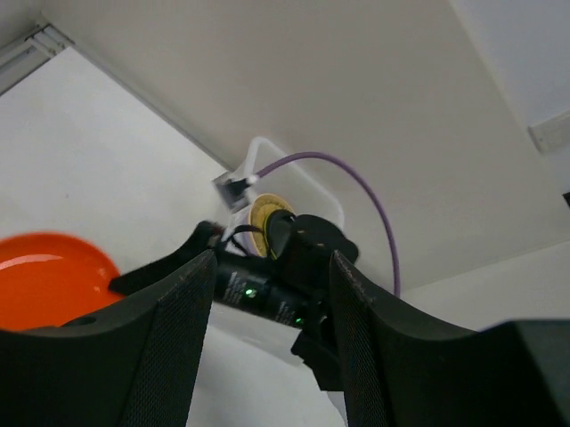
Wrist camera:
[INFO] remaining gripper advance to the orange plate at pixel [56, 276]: 0.078 m
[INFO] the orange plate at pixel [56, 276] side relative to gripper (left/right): left
